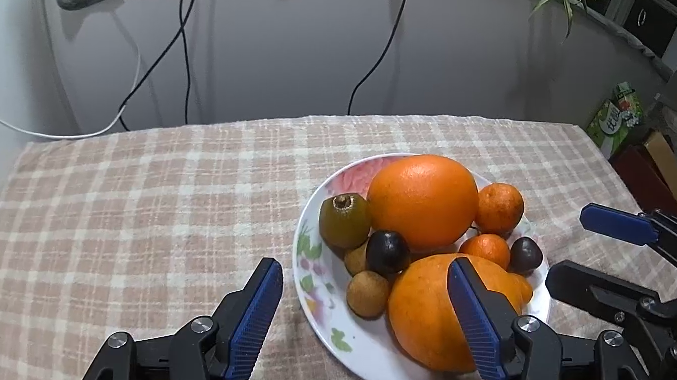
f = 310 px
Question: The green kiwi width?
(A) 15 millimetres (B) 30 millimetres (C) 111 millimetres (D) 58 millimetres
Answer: B

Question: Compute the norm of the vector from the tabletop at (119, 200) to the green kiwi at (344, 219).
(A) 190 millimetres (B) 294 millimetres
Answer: A

